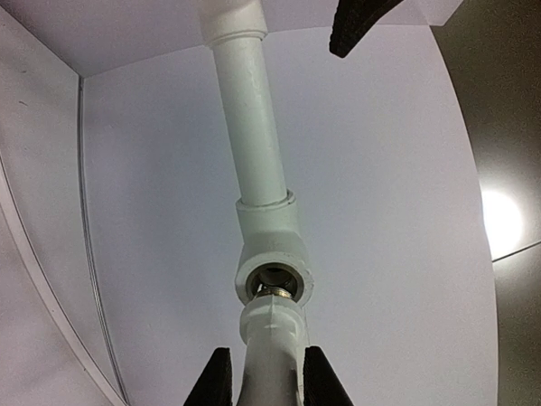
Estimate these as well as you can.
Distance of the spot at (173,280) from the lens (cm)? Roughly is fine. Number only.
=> 61
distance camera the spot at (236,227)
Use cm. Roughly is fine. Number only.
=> 63
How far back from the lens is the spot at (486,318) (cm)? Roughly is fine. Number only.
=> 62
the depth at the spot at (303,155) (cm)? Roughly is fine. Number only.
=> 64
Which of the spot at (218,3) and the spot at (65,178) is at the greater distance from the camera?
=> spot at (65,178)
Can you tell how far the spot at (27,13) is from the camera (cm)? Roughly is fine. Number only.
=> 37
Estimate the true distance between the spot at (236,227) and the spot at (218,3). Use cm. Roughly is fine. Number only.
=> 54
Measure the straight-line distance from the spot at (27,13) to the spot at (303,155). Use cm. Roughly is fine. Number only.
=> 63
